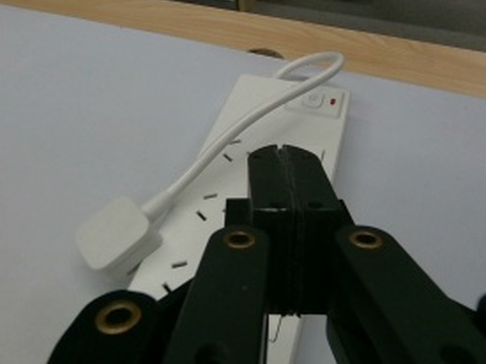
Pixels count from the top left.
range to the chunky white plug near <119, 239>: 193 mm
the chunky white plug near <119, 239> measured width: 36 mm
